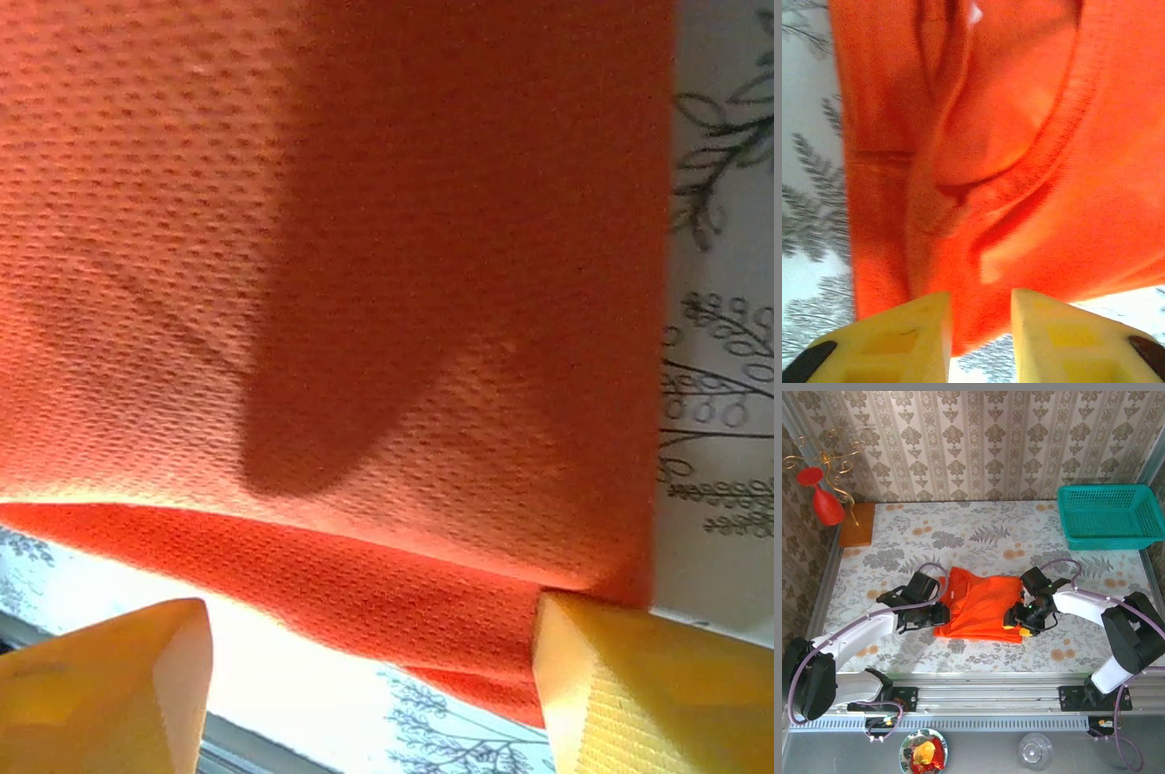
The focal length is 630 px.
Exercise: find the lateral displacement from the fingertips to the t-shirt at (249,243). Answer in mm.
14 millimeters to the left, roughly.
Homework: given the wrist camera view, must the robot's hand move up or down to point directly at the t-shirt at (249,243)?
Up, as the camera sees it.
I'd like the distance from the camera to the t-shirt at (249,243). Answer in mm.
About 72 millimeters from the camera.
